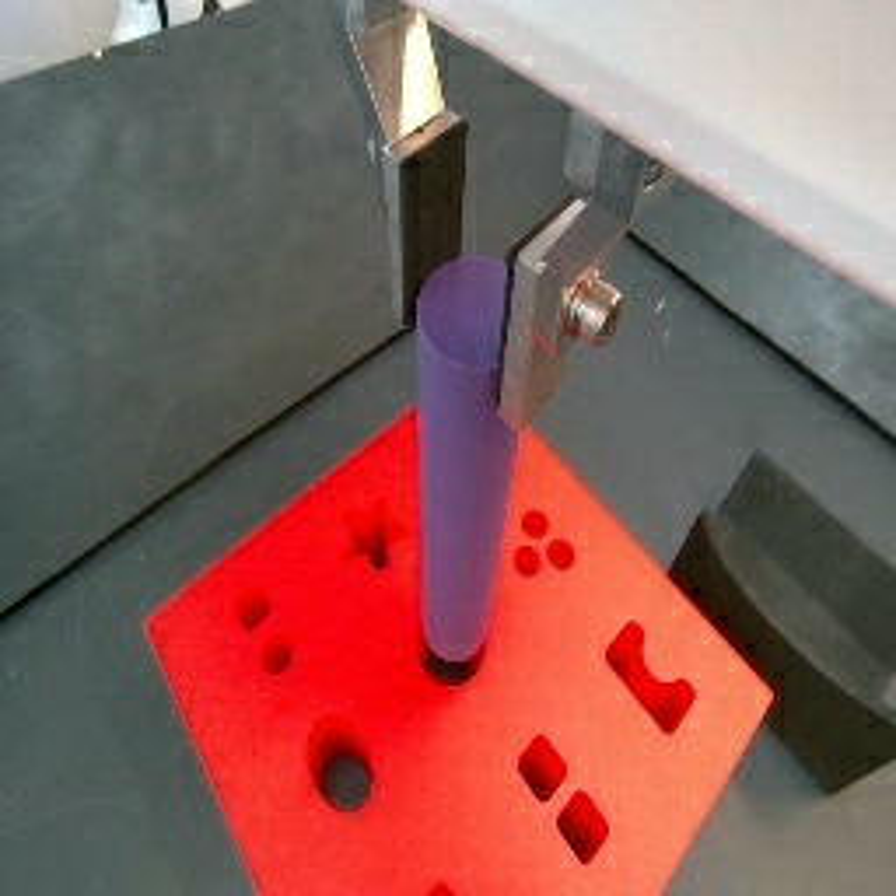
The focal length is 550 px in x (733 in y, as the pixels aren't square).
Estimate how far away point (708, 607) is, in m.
0.317
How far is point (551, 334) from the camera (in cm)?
12.1
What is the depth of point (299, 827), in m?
0.237
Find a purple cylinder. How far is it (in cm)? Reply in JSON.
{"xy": [467, 456], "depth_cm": 15.8}
